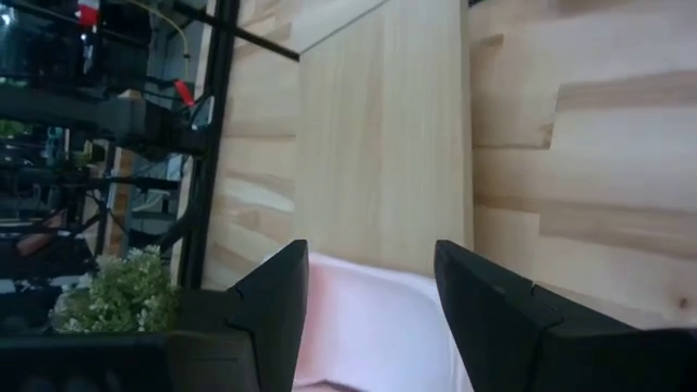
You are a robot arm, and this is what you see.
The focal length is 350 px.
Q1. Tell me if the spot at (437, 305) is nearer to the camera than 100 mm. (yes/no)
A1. No.

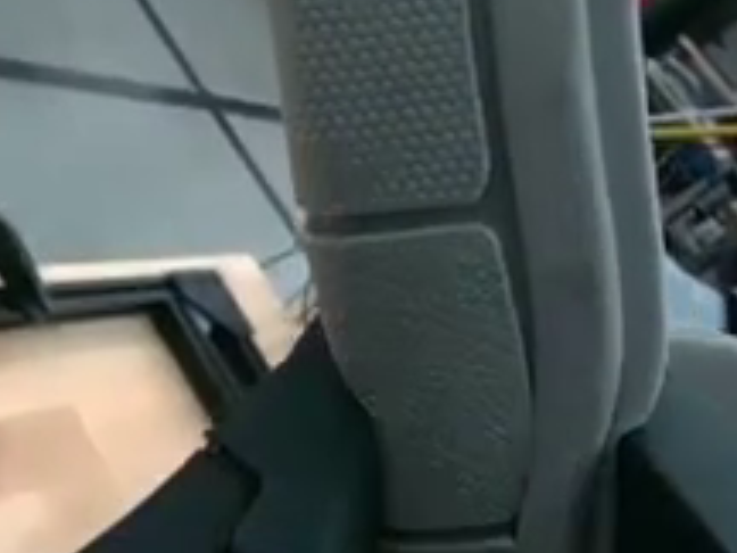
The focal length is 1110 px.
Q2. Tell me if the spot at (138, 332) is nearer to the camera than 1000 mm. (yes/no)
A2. Yes.

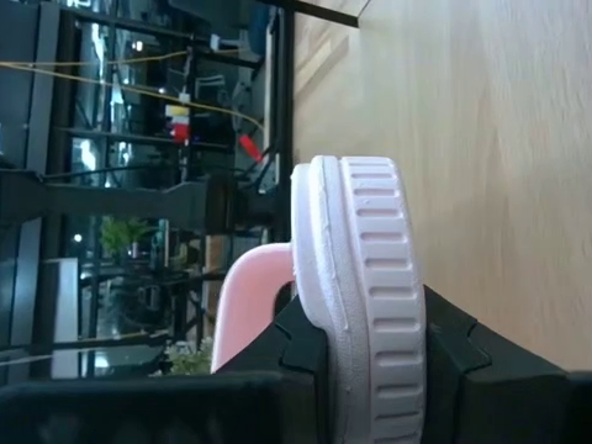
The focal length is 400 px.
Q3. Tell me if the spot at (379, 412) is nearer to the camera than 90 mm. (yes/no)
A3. Yes.

